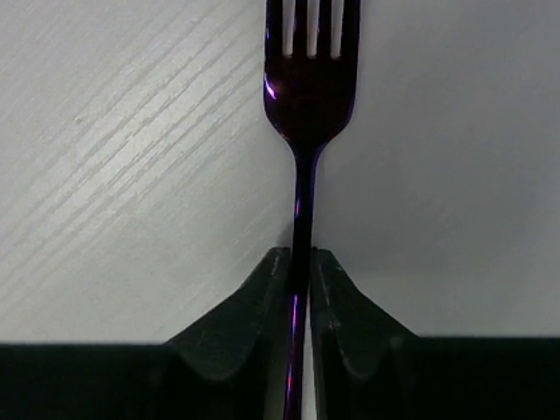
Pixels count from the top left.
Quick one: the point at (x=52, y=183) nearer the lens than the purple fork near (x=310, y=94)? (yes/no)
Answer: no
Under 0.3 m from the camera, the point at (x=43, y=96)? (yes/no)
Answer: yes
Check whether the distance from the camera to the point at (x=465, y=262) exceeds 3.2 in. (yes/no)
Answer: yes
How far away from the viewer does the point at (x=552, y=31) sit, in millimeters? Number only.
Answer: 129
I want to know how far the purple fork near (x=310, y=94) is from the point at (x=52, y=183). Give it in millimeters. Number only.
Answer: 77
